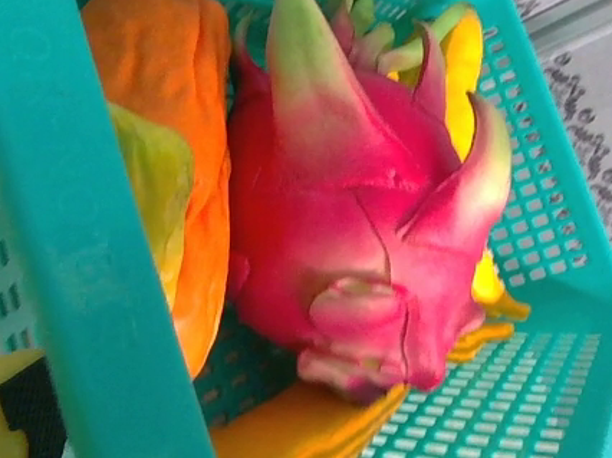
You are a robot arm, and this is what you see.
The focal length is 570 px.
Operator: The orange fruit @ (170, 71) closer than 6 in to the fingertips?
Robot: Yes.
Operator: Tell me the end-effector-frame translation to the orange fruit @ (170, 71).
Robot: Left by 2.1 in, up by 1.0 in, forward by 3.8 in.
